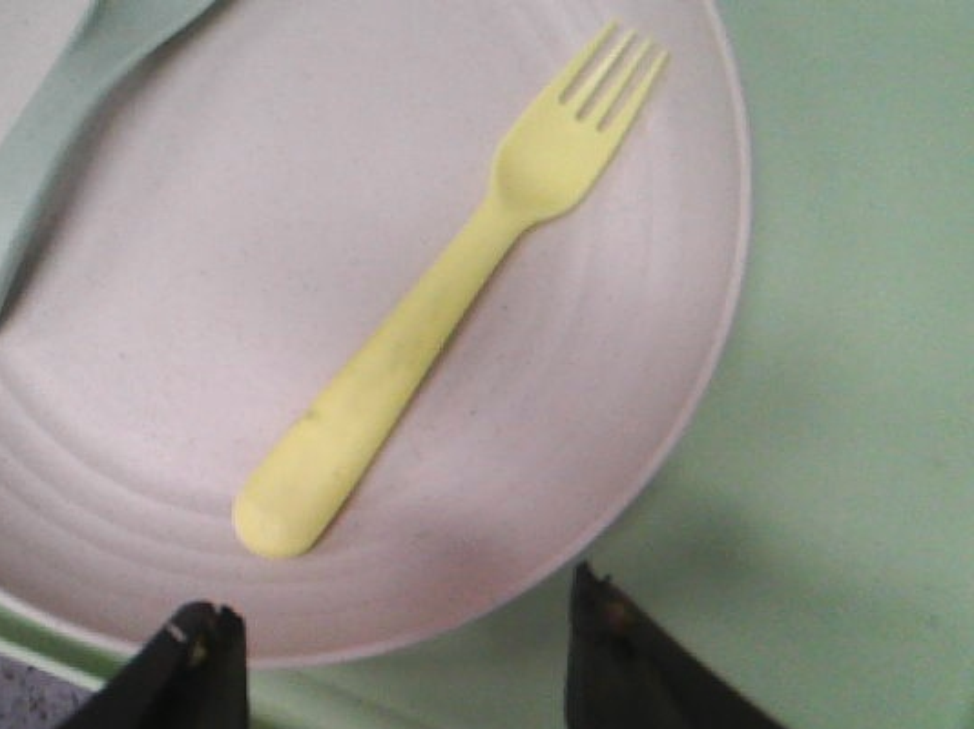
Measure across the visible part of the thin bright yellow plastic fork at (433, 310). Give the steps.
Actual size ≈ 16.5 cm
Opposite edges: (250, 549), (641, 40)
Size in pixels = √((641 − 250)² + (549 − 40)²) = 642 px
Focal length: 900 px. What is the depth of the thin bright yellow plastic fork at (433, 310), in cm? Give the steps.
Depth = focal length × actual size ÷ size in pixels = 900 × 16.5 ÷ 642 = 23.1 cm
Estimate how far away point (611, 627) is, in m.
0.099
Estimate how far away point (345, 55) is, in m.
0.240
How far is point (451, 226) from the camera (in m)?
0.237
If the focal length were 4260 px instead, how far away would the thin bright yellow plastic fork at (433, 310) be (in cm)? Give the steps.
Depth = focal length × actual size ÷ size in pixels = 4260 × 16.5 ÷ 642 = 109.5 cm
